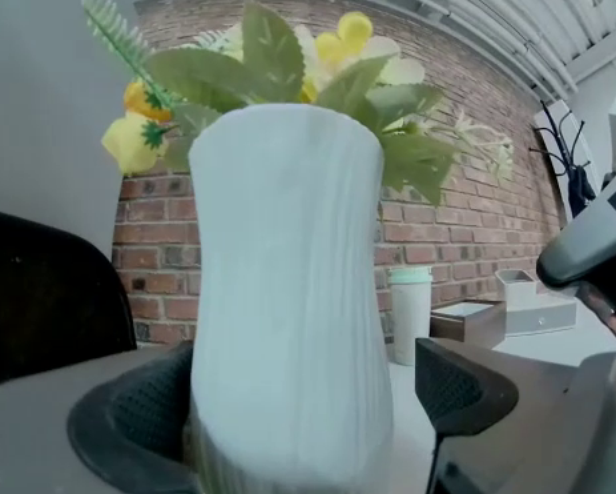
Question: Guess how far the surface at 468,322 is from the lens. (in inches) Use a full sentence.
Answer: The camera is separated from the surface at 468,322 by 12 in.

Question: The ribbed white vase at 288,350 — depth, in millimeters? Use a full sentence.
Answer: The distance from the camera to the ribbed white vase at 288,350 is 44 mm.

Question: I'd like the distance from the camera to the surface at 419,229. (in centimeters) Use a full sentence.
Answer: The distance between the lens and the surface at 419,229 is 55 cm.

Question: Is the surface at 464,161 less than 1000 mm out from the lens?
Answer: yes

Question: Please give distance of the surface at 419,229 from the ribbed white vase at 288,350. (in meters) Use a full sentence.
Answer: From the surface at 419,229 to the ribbed white vase at 288,350 it is 0.61 m.

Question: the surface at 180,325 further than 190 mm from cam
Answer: yes

